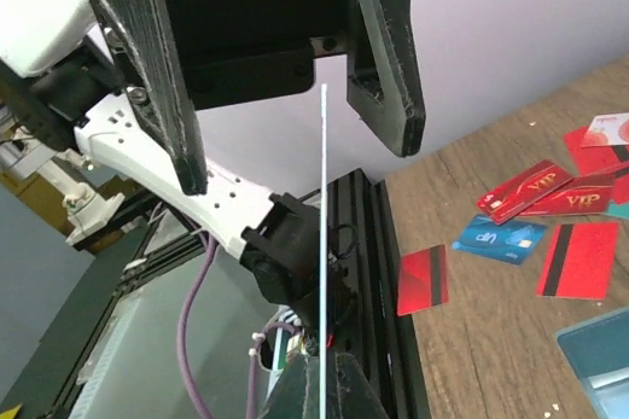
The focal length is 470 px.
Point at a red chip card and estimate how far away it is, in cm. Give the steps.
Pixel: (524, 190)
Edge pixels: (486, 213), (559, 168)
Size in the image = √((559 - 486)² + (213 - 168)²) = 86 px
Actual size ≈ 9.0 cm
Depth = focal length · actual size / size in the image = 470 · 9.0 / 86 = 49.2 cm
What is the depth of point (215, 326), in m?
0.656
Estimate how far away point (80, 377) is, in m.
0.769
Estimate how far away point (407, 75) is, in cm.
12.2
